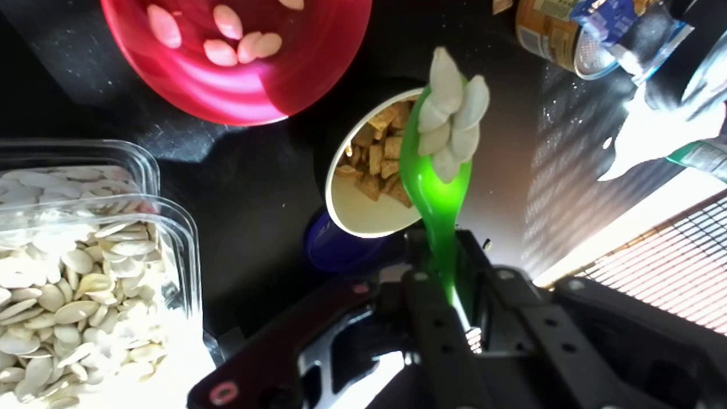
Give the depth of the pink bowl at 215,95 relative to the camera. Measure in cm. Roughly 22.5 centimetres
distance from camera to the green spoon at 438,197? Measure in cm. Roughly 15.7 centimetres
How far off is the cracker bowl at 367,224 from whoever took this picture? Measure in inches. Roughly 12.0 inches
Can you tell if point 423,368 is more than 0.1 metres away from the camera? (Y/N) N
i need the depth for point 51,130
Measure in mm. Roughly 221 millimetres
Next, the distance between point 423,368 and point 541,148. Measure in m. Roughly 0.440 metres
